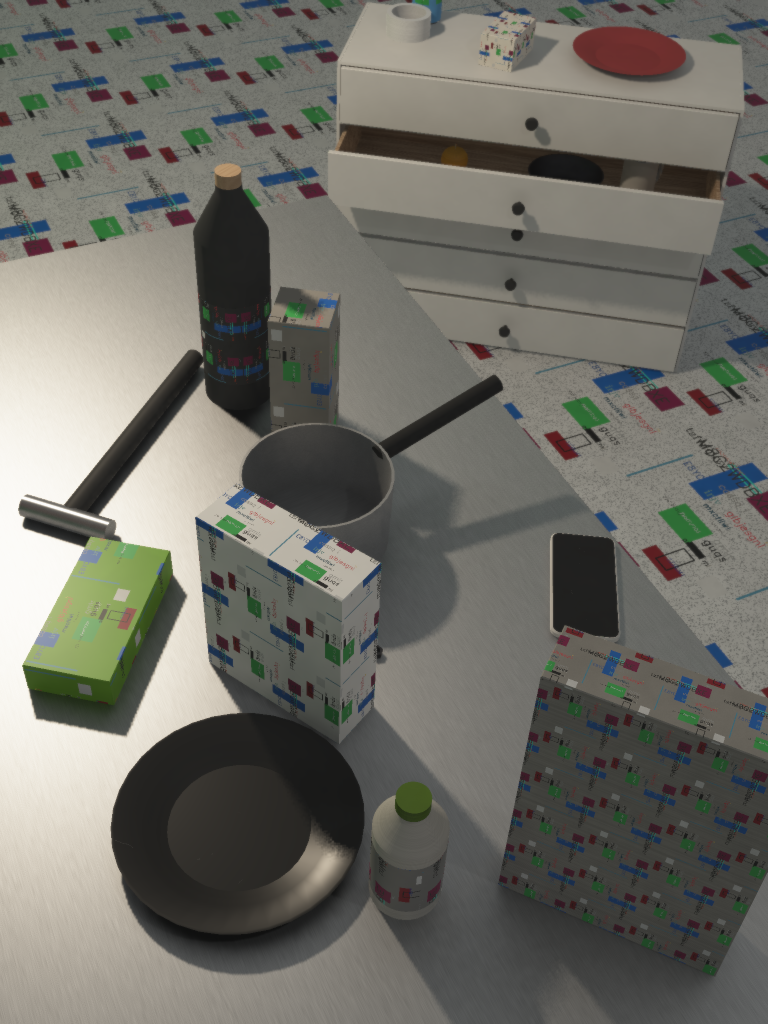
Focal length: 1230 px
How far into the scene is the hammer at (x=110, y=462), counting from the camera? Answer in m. About 1.45 meters
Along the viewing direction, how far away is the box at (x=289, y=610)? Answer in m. About 1.12 meters
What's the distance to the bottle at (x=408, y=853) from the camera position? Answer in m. About 1.00 meters
